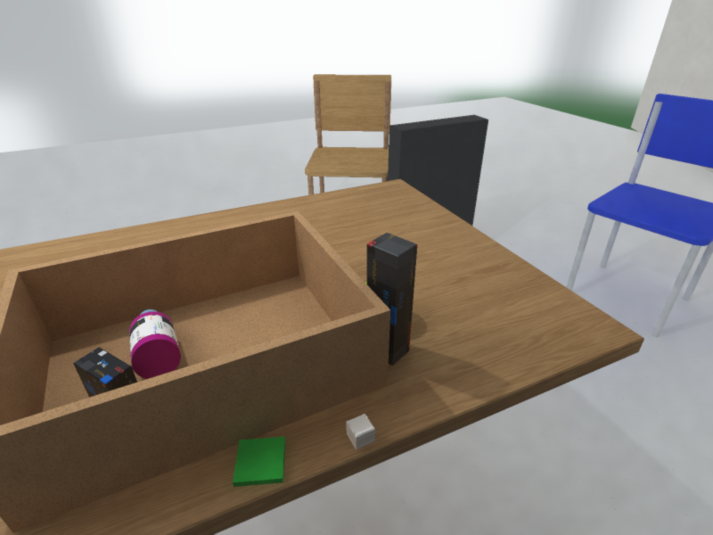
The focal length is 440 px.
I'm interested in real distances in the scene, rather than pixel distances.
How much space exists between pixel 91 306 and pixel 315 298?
1.069 feet

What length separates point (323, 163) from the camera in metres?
2.289

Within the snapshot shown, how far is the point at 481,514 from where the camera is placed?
3.925 feet

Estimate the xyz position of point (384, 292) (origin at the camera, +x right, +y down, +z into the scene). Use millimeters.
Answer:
(34, 31, 536)

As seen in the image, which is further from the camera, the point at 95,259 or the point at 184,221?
the point at 184,221

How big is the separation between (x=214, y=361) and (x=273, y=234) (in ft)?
1.039

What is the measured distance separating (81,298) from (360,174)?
1696 mm

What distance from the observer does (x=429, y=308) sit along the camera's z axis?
69.4 cm

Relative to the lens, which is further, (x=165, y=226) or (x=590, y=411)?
(x=590, y=411)

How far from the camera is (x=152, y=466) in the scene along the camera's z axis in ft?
1.457

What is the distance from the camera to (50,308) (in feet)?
1.983

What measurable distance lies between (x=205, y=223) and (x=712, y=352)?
76.95 inches

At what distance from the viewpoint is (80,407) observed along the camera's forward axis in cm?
37.8

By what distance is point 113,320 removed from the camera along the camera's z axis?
0.654 meters

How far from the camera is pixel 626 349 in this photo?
0.623m

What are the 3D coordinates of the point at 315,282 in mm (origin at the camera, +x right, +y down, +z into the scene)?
(-66, 23, 691)

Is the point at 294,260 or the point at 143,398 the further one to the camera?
the point at 294,260
